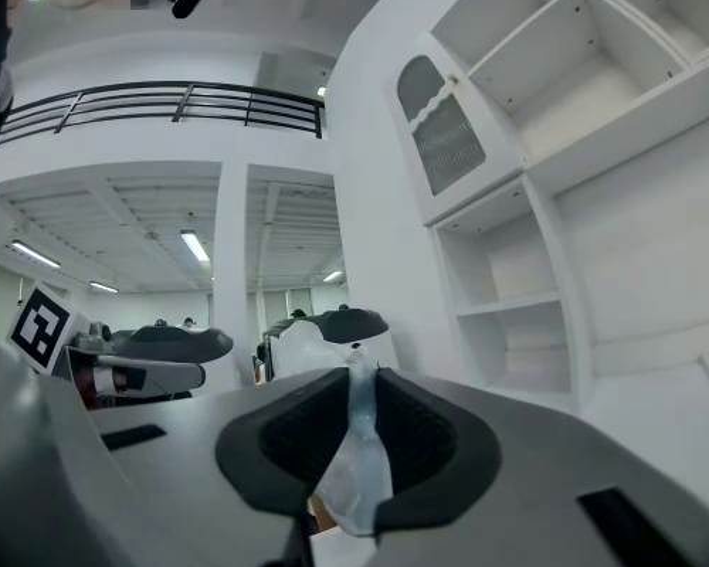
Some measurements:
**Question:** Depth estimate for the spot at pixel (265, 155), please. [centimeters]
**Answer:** 169.3 cm

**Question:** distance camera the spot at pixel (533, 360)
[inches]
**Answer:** 21.0 in

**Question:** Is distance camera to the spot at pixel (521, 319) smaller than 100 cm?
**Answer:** yes

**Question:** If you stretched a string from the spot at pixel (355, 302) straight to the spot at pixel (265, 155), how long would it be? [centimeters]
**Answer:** 154.9 cm

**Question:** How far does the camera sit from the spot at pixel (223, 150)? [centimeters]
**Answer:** 151.7 cm

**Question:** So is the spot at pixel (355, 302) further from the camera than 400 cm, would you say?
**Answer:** no

